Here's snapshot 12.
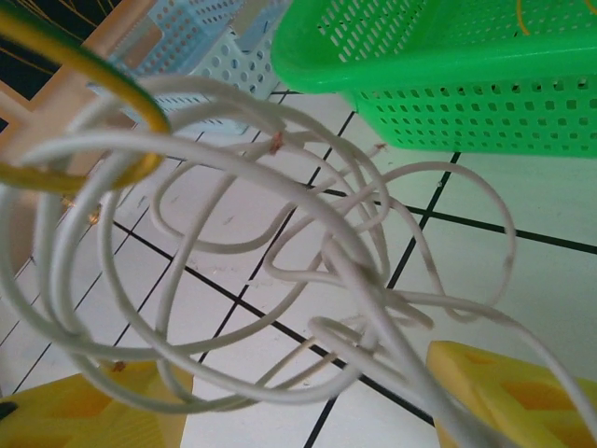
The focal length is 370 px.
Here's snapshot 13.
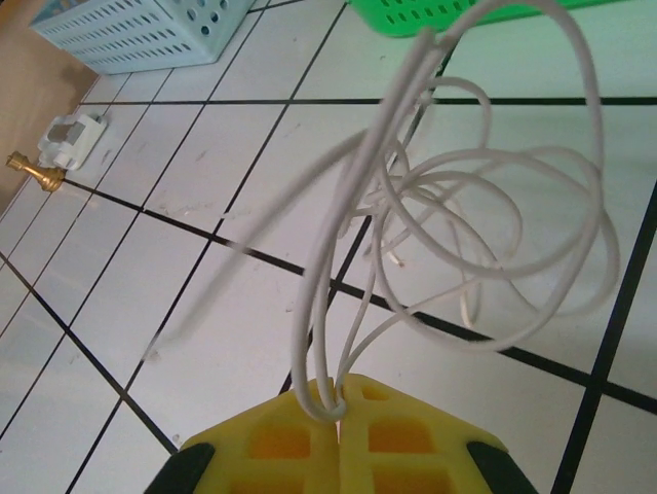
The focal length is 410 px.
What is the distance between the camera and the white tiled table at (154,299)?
247 mm.
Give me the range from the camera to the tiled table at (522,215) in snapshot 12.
188 mm.
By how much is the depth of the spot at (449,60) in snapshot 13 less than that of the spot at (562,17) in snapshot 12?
34 mm.
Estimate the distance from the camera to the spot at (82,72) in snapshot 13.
578 mm.
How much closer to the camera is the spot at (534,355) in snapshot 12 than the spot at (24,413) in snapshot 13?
115 mm.
